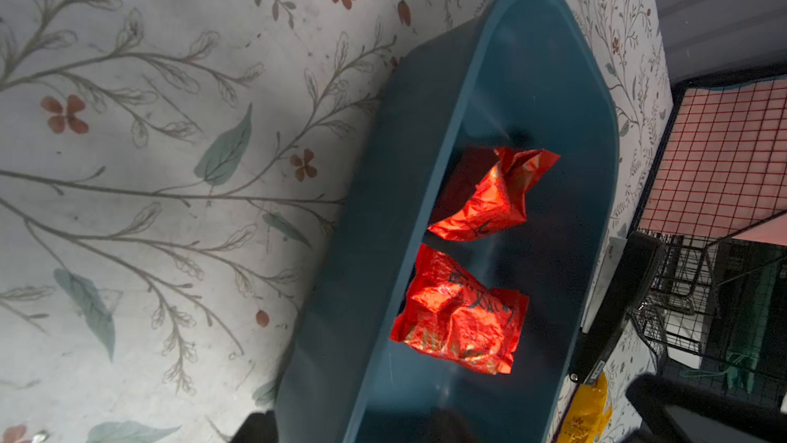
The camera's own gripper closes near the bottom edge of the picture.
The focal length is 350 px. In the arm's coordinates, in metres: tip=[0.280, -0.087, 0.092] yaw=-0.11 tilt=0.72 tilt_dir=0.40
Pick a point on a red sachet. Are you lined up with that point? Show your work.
Red sachet: pixel (458, 322)
Spot straight below the gripper: (240, 329)
Error right in the image ≈ 0.110 m
Error up in the image ≈ -0.013 m
Image right, in the arm's axes = (cos(yaw), sin(yaw)) = (cos(-0.11), sin(-0.11)) = (0.994, -0.110)
Image up, in the arm's axes = (-sin(yaw), cos(yaw)) = (0.110, 0.994)
Move = error right × image right + error up × image up = 0.110 × (0.994, -0.110) + (-0.013) × (0.110, 0.994) = (0.108, -0.025) m
New position = tip + move = (0.280, -0.087) + (0.108, -0.025) = (0.388, -0.112) m
Length of the move = √(0.108² + (-0.025)²) = 0.111 m
Lined up (within 0.02 m)? 0.111 ≥ 0.02, so no
